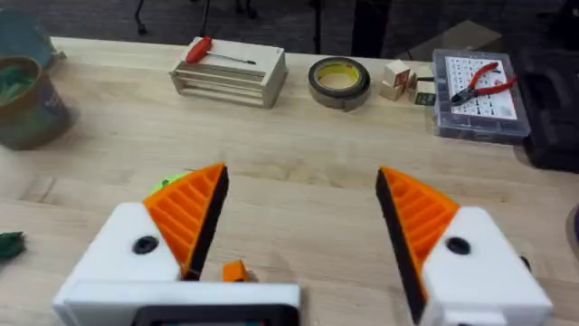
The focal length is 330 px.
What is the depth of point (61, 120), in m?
0.580
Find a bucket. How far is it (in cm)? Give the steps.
Location: (34, 116)
Opposite edges: (34, 60), (34, 147)
Span in pixels = 147 - 60 = 87 px
Actual span ~ 14.4 cm
Depth = focal length * actual span / span in pixels = 330 * 14.4 / 87 = 54.6 cm
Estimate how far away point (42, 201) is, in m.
0.498
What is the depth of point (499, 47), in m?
1.953
